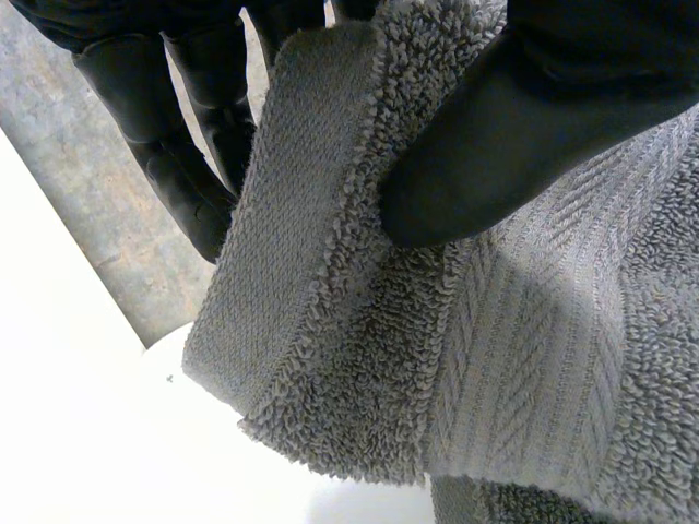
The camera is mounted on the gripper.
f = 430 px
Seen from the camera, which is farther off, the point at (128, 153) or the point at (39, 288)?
the point at (128, 153)

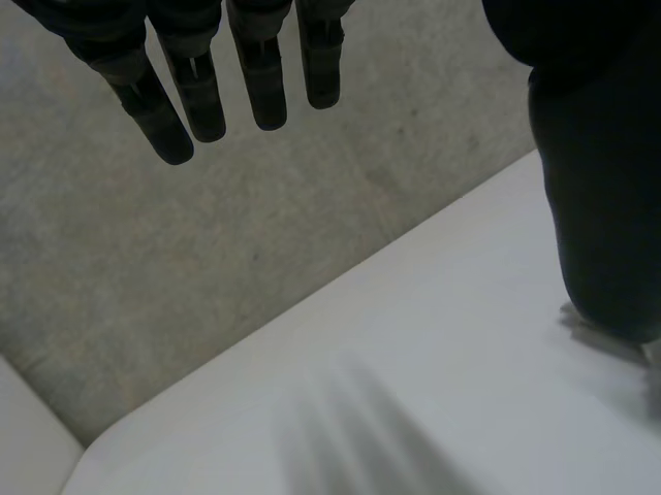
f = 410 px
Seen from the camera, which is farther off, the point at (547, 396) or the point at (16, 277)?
the point at (16, 277)

